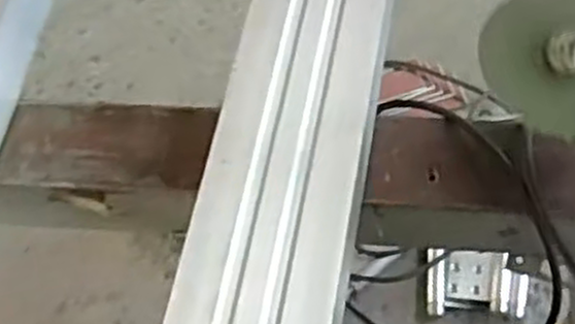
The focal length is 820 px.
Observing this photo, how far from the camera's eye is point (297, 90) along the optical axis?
58.2 centimetres

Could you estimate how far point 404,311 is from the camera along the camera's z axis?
100.5 centimetres

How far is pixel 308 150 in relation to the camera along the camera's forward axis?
0.557 meters

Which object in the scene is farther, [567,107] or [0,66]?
[0,66]

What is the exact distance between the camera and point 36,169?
2.148 feet

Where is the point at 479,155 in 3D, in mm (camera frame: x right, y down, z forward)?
(144, -5, 611)

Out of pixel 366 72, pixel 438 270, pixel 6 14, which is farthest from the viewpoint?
pixel 438 270

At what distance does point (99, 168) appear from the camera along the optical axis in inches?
25.61

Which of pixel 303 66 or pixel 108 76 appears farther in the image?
pixel 108 76

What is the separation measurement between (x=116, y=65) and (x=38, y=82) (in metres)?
0.115

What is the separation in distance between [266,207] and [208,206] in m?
0.038

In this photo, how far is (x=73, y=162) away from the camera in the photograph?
65.5 centimetres

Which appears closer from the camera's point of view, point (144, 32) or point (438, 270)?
point (438, 270)

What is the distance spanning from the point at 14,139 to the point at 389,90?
61.1 centimetres

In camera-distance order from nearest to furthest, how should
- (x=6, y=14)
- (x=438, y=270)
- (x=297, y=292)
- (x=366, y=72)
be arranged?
1. (x=297, y=292)
2. (x=366, y=72)
3. (x=6, y=14)
4. (x=438, y=270)

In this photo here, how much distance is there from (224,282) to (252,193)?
0.063 metres

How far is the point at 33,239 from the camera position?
42.00 inches

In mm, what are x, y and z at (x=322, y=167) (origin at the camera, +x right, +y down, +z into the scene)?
(23, 4, 548)

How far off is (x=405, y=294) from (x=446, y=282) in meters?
0.053

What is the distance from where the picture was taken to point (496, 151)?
609 millimetres

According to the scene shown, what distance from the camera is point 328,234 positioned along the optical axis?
0.520 m

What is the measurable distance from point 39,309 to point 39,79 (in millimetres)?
352

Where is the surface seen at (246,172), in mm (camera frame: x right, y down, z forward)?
(-27, 7, 548)
